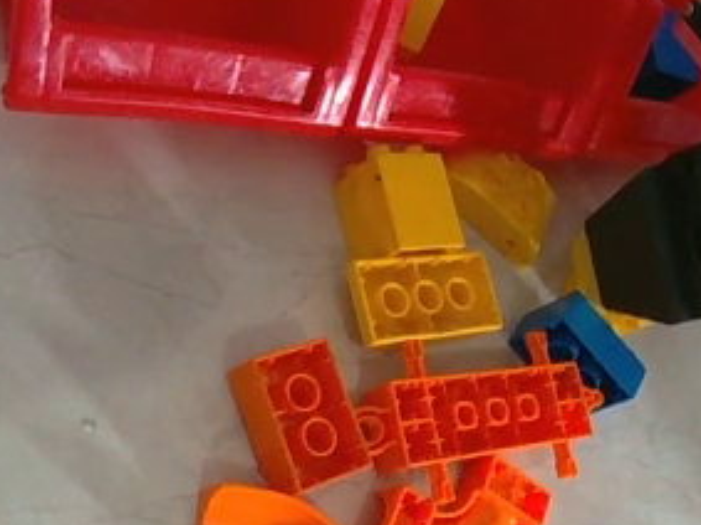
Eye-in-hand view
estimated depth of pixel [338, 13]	13.6 inches.
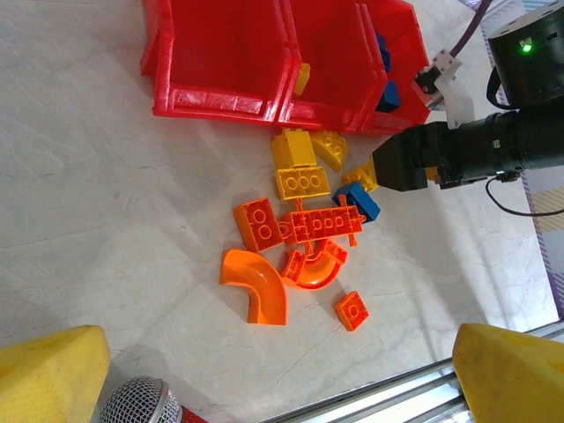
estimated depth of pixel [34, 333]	9.3 inches.
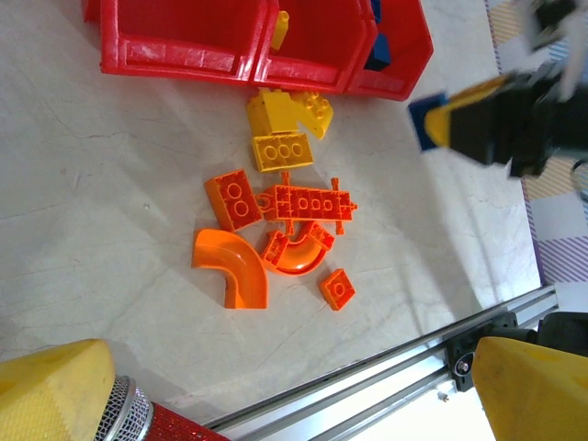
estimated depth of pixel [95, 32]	11.0 inches.
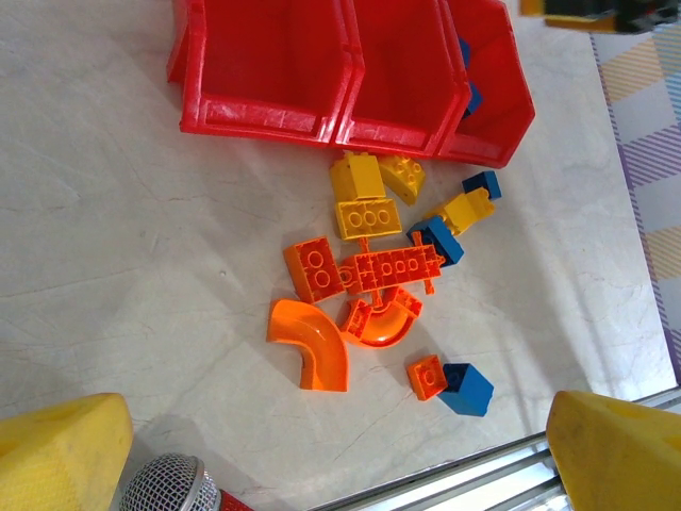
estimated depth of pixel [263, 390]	12.0 inches.
